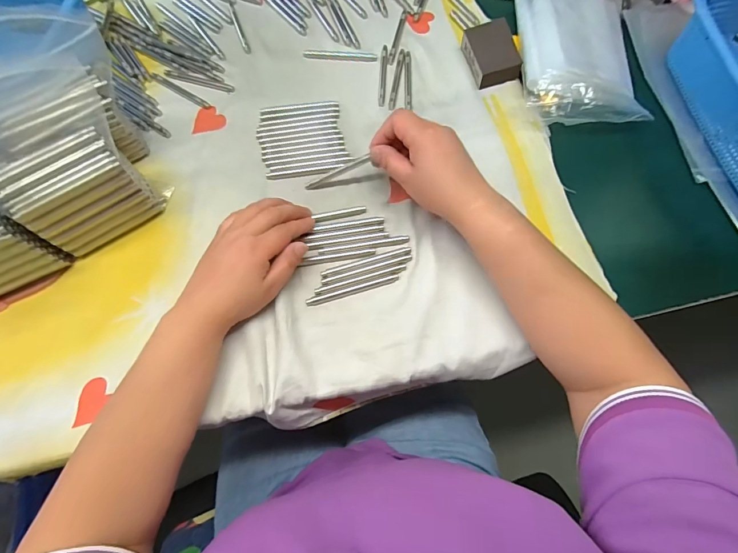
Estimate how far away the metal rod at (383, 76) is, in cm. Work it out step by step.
Endpoints: (385, 44), (381, 107)
Real size ≈ 7.7 cm
Size in pixels = √((385 − 381)² + (107 − 44)²) = 63 px
Focal length ≈ 370 px
Depth = focal length × real size / size in pixels = 370 × 7.7 / 63 = 45.2 cm
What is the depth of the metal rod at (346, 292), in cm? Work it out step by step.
Endpoints: (306, 303), (399, 278)
Real size ≈ 9.6 cm
Size in pixels = √((399 − 306)² + (303 − 278)²) = 96 px
Depth = focal length × real size / size in pixels = 370 × 9.6 / 96 = 37.0 cm
